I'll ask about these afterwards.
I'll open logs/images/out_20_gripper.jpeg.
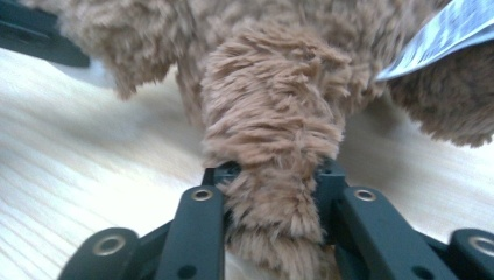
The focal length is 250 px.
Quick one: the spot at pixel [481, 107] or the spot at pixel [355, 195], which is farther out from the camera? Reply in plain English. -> I'd go with the spot at pixel [481, 107].
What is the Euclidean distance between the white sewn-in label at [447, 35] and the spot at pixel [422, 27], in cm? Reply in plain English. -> It comes to 1.6 cm.
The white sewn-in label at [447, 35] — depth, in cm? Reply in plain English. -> Its depth is about 9.5 cm.
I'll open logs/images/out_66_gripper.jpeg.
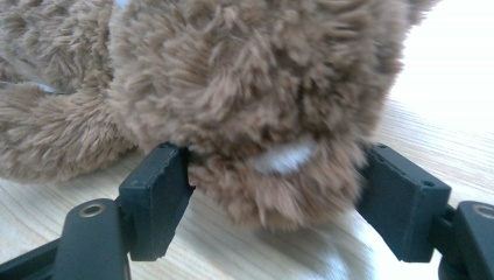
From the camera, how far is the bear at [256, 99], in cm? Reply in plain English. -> Roughly 7.2 cm from the viewpoint.
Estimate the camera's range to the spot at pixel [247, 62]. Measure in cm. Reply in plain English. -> Roughly 6.8 cm from the viewpoint.
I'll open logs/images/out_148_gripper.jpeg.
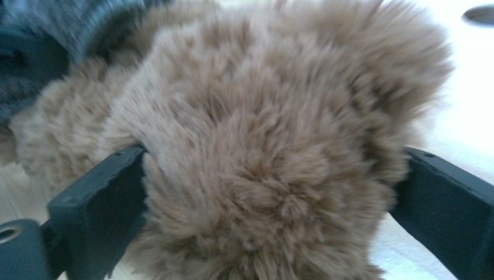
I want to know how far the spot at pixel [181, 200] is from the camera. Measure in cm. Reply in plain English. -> 8.3 cm.
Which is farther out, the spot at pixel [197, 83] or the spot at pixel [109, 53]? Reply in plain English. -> The spot at pixel [109, 53], by depth.
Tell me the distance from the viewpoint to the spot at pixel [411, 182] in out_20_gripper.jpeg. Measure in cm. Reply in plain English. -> Its depth is about 14.7 cm.
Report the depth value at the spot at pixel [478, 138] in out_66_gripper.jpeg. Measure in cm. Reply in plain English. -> It's roughly 13.2 cm from the lens.
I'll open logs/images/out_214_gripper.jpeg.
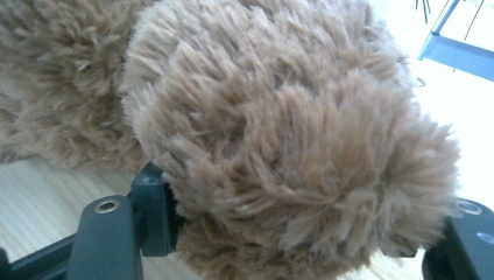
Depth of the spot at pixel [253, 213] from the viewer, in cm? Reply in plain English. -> 6.5 cm from the camera.
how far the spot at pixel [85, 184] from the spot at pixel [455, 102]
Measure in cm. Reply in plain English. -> Roughly 37.0 cm.
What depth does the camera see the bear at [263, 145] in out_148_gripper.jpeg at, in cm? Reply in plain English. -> It's about 8.0 cm away.
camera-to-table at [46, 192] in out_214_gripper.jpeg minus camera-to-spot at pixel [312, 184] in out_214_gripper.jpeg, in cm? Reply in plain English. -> Around 7.4 cm, I think.
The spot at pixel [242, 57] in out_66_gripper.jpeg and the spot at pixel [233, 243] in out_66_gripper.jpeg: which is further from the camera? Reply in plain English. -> The spot at pixel [233, 243] in out_66_gripper.jpeg is further away.
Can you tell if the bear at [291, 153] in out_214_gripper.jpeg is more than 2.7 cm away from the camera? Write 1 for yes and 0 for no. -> 1
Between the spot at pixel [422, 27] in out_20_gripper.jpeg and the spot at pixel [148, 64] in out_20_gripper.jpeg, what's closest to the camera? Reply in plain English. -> The spot at pixel [422, 27] in out_20_gripper.jpeg is closest.
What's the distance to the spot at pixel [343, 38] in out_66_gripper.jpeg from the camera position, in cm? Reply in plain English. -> Somewhere near 6.5 cm.
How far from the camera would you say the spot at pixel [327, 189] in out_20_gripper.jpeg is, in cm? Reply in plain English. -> Its depth is about 7.8 cm.
